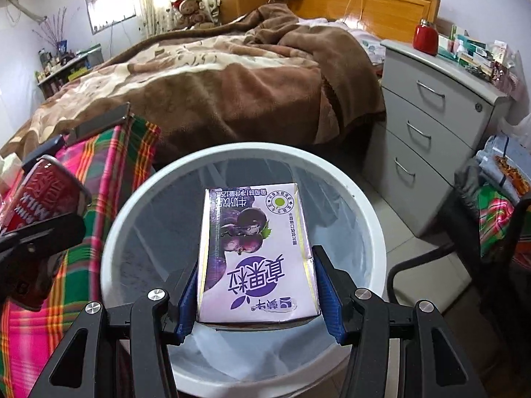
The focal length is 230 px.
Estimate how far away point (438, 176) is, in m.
0.504
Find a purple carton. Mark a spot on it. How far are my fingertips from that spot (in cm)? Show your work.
Where the fingertips would meet: at (257, 258), depth: about 12.9 cm
Purple carton: at (257, 266), depth: about 9.0 cm
Ahead = object depth - fingertip depth = 9.0 - 12.9 = -3.9 cm
Right of the fingertips: about -0.1 cm
Down from the fingertips: about -0.7 cm
Total distance = sqrt(ahead^2 + right^2 + down^2) = sqrt((-3.9)^2 + (-0.1)^2 + (-0.7)^2) = 4.0 cm
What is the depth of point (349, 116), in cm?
62.3
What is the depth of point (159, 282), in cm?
22.4
